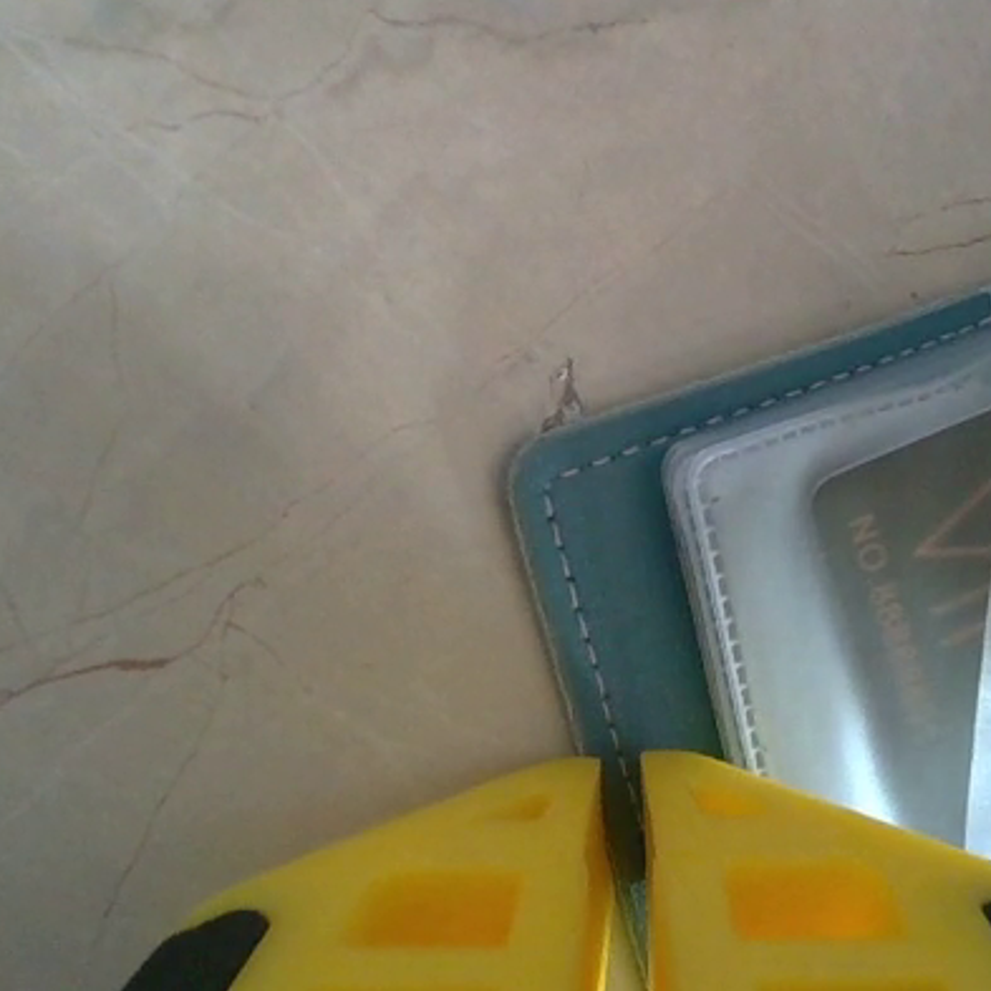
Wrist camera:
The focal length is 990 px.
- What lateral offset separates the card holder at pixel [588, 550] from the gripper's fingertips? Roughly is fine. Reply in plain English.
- The left/right gap between the gripper fingers and the card holder at pixel [588, 550] measures 3 mm to the left.
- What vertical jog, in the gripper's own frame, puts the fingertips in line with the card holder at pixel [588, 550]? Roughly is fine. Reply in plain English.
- In the wrist camera image, the vertical offset of the card holder at pixel [588, 550] from the gripper's pointing line is 23 mm up.
